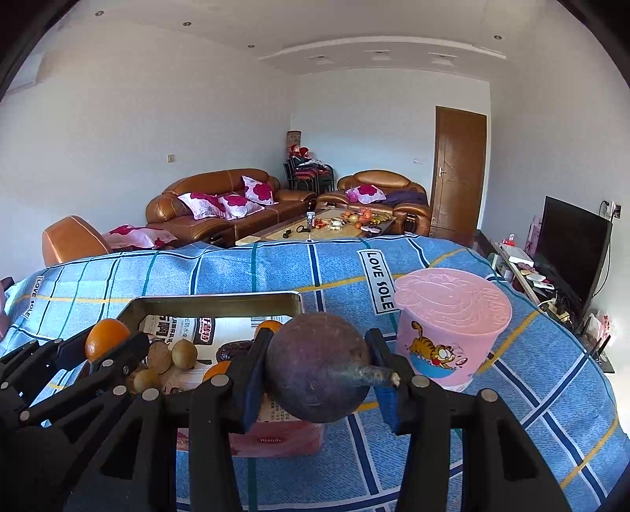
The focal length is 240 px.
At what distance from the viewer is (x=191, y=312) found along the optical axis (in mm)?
243

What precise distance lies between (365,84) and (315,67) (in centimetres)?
93.3

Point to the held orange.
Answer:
(106, 343)

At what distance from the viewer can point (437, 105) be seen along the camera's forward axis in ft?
9.48

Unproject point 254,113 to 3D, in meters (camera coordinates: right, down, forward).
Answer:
(-0.965, -2.407, 3.039)

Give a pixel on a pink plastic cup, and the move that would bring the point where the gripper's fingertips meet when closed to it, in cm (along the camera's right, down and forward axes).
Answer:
(453, 327), offset (8.9, 0.1, 1.0)

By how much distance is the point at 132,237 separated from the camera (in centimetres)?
110.1

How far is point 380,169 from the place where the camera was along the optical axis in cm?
365.9

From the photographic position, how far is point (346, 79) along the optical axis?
323.4cm

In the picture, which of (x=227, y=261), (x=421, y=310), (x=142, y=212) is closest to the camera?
(x=421, y=310)

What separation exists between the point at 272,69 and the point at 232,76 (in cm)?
103.5

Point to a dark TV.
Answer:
(571,244)

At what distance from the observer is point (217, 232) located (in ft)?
6.17

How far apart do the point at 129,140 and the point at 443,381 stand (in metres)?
2.75

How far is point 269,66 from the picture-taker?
115.69 inches

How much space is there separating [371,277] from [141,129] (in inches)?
106.04

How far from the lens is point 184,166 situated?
2.30 meters

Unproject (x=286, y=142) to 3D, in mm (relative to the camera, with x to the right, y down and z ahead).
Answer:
(-560, -2336, 3926)

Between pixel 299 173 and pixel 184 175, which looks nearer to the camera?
pixel 184 175

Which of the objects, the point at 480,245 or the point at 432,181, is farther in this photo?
the point at 432,181

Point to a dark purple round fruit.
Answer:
[317,366]
